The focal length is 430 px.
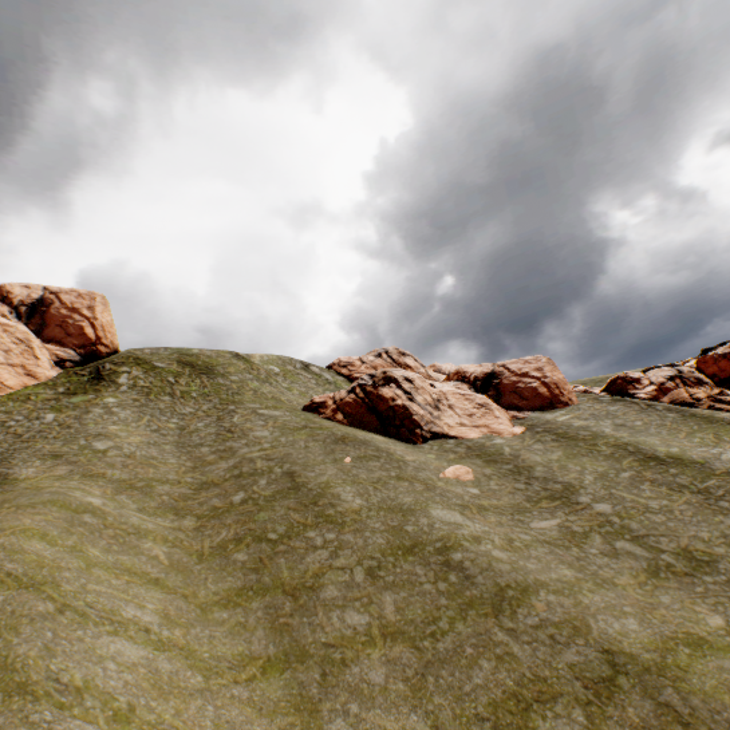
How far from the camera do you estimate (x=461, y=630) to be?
44.6 ft

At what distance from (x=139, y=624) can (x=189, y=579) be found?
149 inches

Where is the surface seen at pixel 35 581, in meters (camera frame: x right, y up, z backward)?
(-9.05, -6.00, -11.44)

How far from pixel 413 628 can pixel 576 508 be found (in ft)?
41.9

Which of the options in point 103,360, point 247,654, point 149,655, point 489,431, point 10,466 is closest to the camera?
point 149,655

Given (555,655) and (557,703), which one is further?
(555,655)

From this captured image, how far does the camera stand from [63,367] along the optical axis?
4182 cm

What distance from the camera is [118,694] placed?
9150 mm

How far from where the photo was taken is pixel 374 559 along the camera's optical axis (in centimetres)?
1697

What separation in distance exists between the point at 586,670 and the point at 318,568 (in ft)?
31.0

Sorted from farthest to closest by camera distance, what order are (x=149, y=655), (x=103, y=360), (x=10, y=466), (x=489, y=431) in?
(x=103, y=360) > (x=489, y=431) > (x=10, y=466) > (x=149, y=655)

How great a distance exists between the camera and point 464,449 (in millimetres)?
31074

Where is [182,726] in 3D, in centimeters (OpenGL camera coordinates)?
(-413, -822, -929)

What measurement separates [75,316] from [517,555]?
47919 millimetres

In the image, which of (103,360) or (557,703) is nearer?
(557,703)

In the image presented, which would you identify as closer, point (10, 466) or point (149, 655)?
point (149, 655)

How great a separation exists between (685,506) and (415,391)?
20909 mm

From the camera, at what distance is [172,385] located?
4023 centimetres

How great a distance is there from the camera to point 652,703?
36.7 feet

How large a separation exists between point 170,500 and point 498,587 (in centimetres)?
1629

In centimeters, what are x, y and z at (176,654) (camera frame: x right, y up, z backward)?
(-527, -812, -1155)

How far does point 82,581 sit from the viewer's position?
12461 millimetres

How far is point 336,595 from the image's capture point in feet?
49.6
